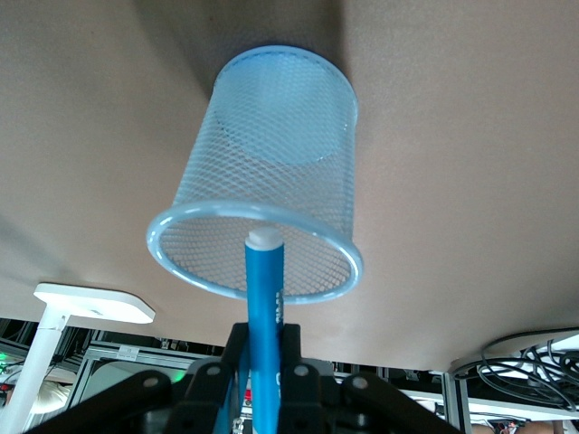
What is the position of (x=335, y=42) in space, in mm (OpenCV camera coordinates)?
(19, -79, 156)

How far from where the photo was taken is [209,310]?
554 mm

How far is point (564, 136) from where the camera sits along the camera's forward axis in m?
0.187

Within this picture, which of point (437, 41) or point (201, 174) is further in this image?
point (437, 41)

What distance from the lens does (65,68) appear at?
185 millimetres

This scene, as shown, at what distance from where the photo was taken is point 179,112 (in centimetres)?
20.3

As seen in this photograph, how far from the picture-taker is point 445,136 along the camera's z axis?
19.6cm

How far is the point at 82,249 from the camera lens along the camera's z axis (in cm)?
39.9

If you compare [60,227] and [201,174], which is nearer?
[201,174]

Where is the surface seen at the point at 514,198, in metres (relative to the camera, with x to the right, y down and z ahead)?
(0.151, -0.014, 0.235)

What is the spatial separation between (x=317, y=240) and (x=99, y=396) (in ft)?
0.373

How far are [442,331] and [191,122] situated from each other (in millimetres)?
469

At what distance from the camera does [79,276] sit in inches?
19.13

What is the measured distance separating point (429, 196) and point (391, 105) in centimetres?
8.8

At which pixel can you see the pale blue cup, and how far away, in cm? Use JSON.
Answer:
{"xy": [272, 173], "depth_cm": 12.2}

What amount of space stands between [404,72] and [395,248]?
7.12 inches

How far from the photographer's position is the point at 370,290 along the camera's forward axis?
405mm

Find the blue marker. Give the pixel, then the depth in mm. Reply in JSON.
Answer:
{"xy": [264, 299], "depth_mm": 134}

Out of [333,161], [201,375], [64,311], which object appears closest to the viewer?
[201,375]
